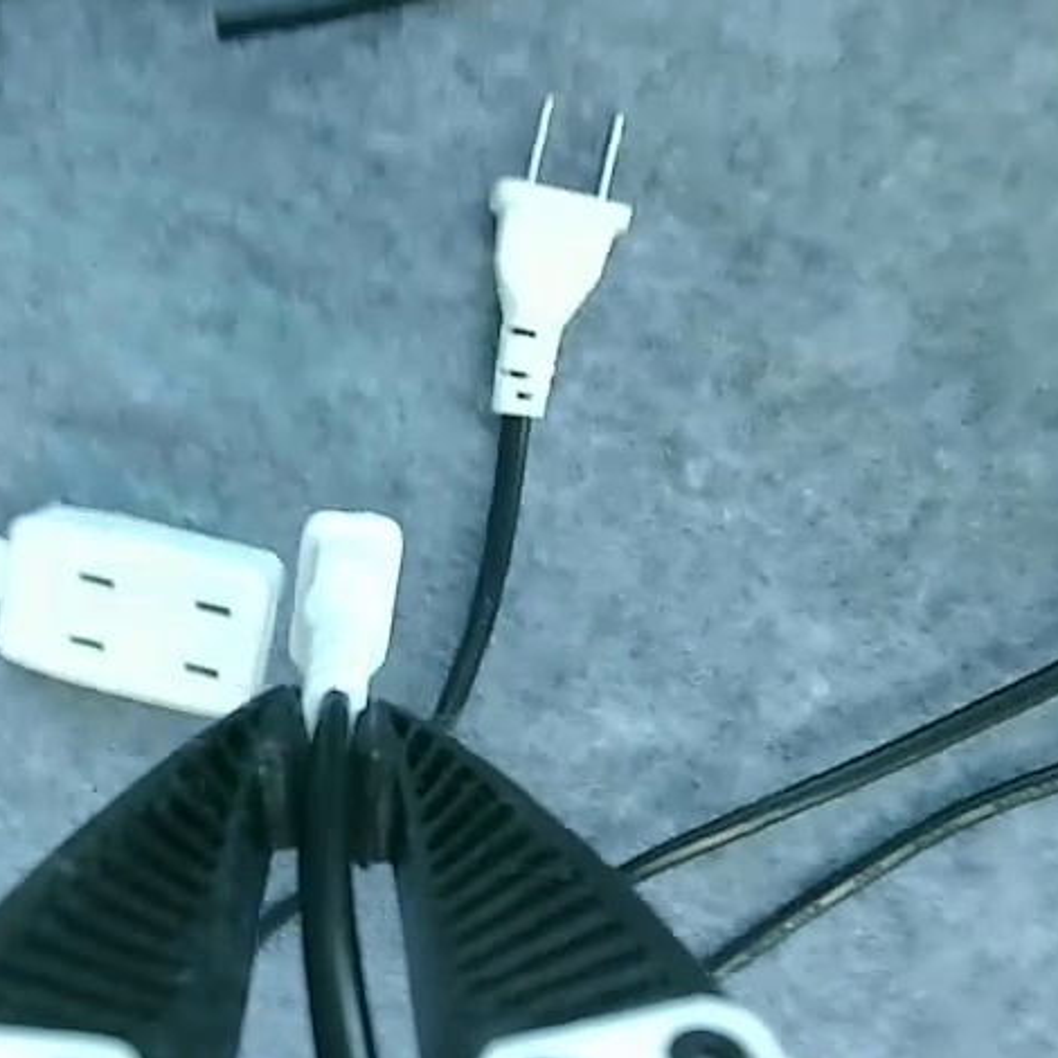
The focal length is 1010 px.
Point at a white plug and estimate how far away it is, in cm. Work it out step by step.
Position in the image: (122, 606)
Opposite edges: (101, 690), (143, 520)
Size in pixels = √((143 - 101)² + (690 - 520)²) = 175 px
Actual size ≈ 3.2 cm
Distance from the camera = focal length × actual size / size in pixels = 1010 × 3.2 / 175 = 18.5 cm
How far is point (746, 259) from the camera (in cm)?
18.0
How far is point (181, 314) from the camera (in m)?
0.190
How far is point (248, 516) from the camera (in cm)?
19.7
